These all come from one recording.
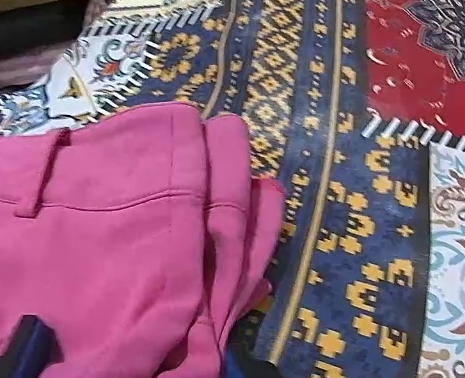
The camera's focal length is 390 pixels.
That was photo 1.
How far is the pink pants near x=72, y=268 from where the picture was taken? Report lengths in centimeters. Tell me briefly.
Estimated at 11.4 cm.
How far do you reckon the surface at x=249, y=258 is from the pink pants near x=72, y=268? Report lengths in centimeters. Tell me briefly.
It comes to 5.6 cm.
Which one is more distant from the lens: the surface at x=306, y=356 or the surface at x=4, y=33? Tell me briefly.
That would be the surface at x=4, y=33.
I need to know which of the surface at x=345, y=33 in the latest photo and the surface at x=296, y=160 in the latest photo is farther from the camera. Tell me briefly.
The surface at x=345, y=33 in the latest photo is farther.
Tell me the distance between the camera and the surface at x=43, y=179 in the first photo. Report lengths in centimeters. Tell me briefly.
Around 13.4 cm.
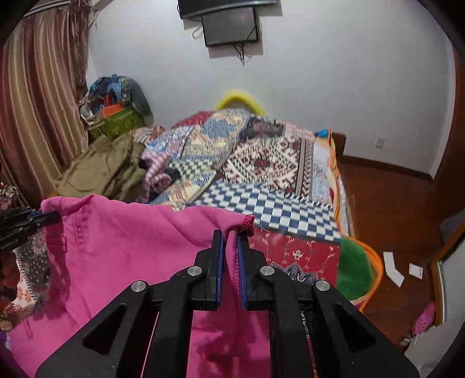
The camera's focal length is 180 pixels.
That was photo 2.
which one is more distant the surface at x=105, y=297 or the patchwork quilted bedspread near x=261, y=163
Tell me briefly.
It's the patchwork quilted bedspread near x=261, y=163.
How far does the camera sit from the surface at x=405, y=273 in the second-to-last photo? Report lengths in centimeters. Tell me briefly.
Somewhere near 14.6 cm.
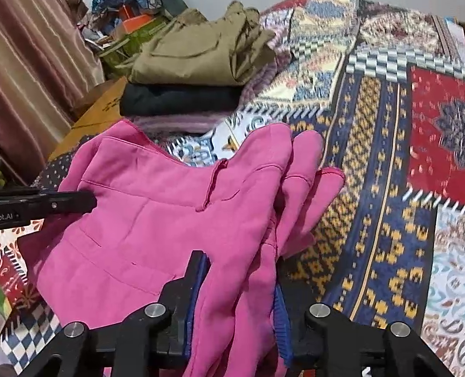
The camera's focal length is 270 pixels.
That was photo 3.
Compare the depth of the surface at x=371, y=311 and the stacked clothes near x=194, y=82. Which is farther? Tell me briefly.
The stacked clothes near x=194, y=82 are deeper.
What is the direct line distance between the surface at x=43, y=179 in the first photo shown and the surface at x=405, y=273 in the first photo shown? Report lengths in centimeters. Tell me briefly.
Best guess: 14.5 cm.
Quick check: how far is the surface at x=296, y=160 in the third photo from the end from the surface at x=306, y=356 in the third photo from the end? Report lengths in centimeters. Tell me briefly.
Around 9.7 cm.
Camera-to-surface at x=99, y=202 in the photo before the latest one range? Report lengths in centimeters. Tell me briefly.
Somewhere near 18.9 cm.
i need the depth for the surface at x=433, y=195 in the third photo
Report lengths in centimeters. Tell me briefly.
The depth is 19.5 cm.
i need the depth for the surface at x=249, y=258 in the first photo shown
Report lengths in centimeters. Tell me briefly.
Its depth is about 12.4 cm.
